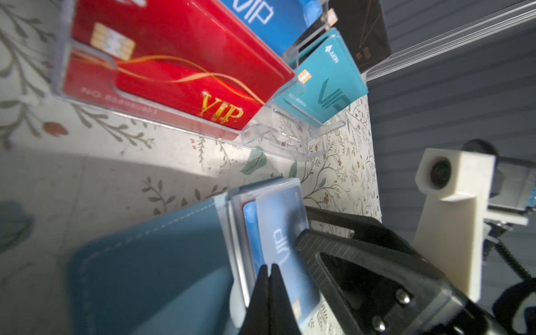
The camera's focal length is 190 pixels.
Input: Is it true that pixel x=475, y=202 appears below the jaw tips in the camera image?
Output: no
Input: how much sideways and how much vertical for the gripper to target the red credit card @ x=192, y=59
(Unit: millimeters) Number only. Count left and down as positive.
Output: +32, -90
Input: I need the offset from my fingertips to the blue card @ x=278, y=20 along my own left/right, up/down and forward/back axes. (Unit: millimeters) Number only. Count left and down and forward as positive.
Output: -7, -108, +59
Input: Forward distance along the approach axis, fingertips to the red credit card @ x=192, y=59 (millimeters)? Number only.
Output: 32
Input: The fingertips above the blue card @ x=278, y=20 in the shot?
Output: no
